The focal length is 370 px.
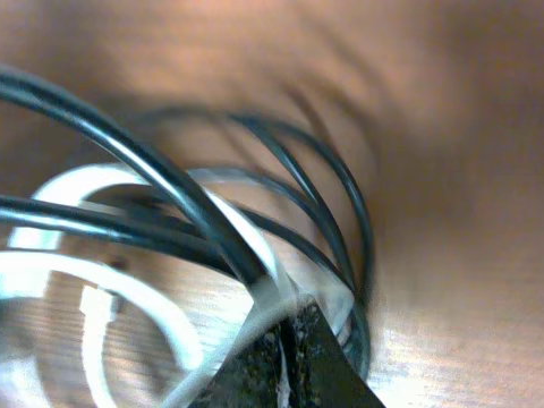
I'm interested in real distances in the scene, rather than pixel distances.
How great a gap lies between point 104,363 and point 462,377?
0.535 ft

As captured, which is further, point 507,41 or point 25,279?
point 25,279

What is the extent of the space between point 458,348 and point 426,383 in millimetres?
19

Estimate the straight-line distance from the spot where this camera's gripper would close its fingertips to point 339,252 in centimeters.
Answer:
7.1

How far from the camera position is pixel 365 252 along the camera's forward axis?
0.16 metres

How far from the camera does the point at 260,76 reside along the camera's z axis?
0.597 ft

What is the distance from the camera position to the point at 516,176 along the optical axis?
151mm

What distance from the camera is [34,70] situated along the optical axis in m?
0.21

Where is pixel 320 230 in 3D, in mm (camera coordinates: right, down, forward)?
(22, 12, 166)

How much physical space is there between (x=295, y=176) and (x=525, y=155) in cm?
9.7

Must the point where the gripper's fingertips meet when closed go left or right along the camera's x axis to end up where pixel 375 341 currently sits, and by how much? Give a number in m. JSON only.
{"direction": "right", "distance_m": 0.043}

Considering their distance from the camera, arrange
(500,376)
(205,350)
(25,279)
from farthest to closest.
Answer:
(25,279) → (205,350) → (500,376)

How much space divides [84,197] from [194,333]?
9.1cm

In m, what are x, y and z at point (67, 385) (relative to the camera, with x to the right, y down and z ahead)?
(-0.102, 0.091, 0.183)

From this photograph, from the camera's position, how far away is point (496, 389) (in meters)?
0.14

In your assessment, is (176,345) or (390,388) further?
(176,345)

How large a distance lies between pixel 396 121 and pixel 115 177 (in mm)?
139

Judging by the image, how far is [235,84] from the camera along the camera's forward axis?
7.27 inches

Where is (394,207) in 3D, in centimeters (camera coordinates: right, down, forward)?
(5.4, 0.2, 16.0)

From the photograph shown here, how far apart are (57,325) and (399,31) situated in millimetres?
221

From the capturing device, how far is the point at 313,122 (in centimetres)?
17.3

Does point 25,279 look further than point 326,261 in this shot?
Yes

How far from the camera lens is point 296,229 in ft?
0.56

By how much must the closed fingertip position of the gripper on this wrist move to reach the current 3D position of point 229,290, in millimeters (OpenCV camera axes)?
(-20, 6, 76)

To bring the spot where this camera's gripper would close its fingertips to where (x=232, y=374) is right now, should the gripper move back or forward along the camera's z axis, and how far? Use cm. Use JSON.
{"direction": "back", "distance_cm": 3.4}

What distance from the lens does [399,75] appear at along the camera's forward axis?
0.17 meters

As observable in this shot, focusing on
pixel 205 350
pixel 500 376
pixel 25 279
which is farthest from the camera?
pixel 25 279
